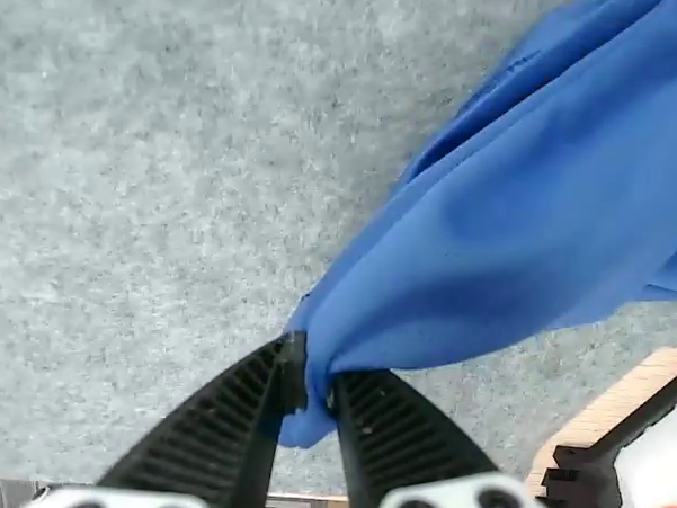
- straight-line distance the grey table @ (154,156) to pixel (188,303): 5.6 centimetres
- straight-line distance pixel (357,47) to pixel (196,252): 8.7 centimetres
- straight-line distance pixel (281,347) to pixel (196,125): 7.8 centimetres
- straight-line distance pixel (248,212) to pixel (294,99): 4.1 centimetres
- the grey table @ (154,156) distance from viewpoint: 16.4 centimetres
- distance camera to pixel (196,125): 15.9 centimetres
